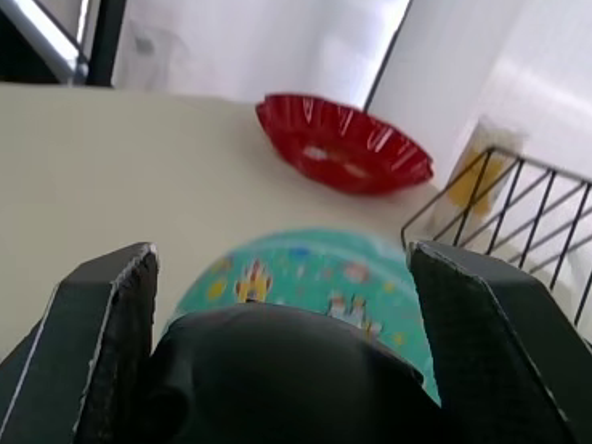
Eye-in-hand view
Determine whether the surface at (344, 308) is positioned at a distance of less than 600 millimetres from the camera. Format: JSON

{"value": true}

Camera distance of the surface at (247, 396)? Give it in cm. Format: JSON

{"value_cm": 7.1}

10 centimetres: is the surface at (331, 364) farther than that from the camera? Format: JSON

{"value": false}

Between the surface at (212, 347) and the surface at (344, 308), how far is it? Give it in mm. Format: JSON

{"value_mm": 207}

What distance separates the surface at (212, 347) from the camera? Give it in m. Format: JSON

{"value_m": 0.077}

